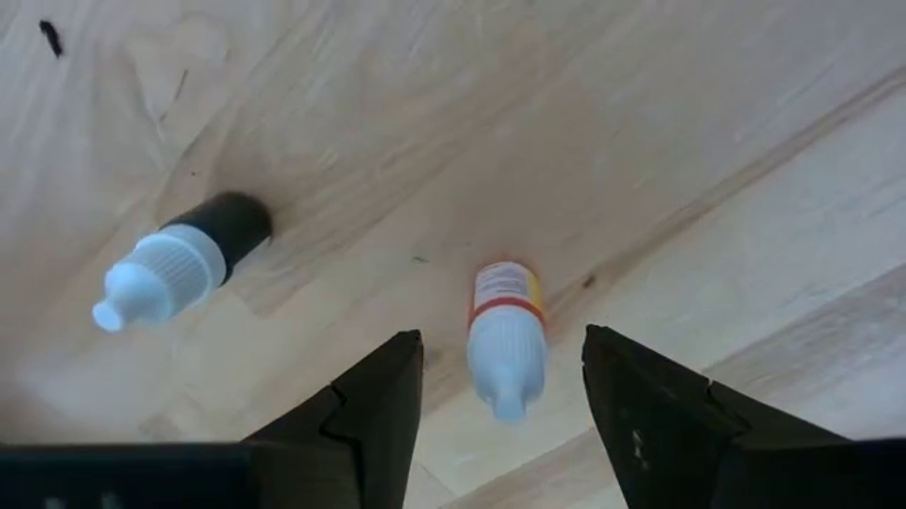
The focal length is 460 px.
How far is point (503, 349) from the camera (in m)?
0.10
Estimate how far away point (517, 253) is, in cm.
12.5
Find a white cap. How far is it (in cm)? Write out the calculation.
Pixel: (171, 270)
Opposite edges: (135, 247), (174, 315)
Size in the image = √((174 − 135)² + (315 − 247)²) = 78 px
Actual size ≈ 1.6 cm
Distance from the camera = focal length × actual size / size in the image = 460 × 1.6 / 78 = 9.4 cm
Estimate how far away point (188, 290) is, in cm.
9.6
